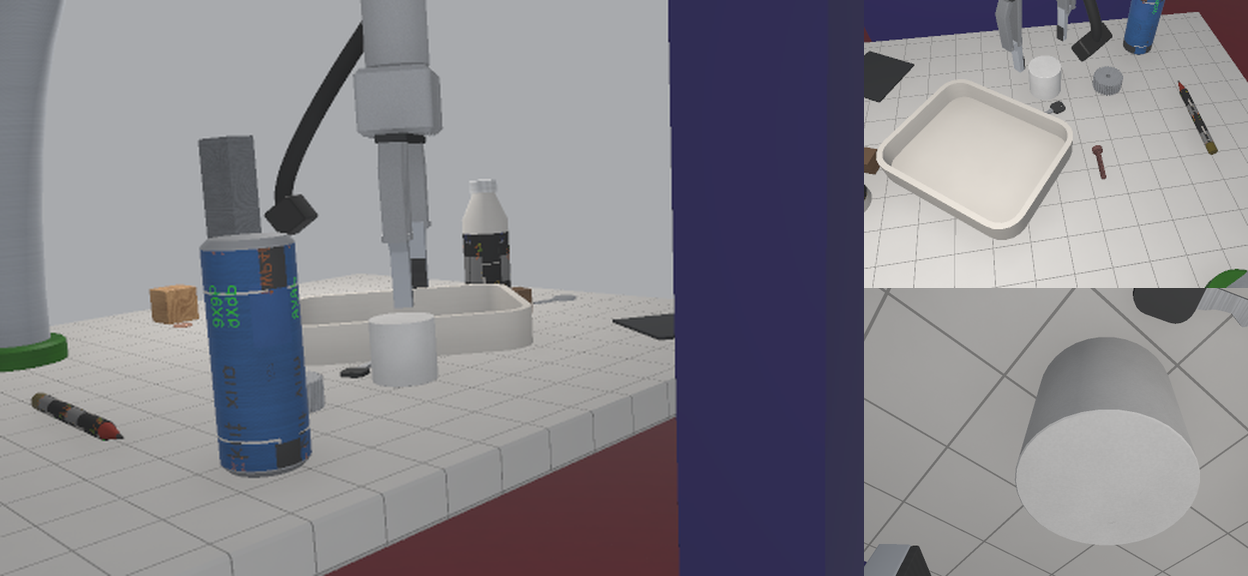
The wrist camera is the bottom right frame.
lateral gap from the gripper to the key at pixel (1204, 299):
Right 36 millimeters.
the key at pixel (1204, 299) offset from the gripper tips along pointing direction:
63 millimeters.
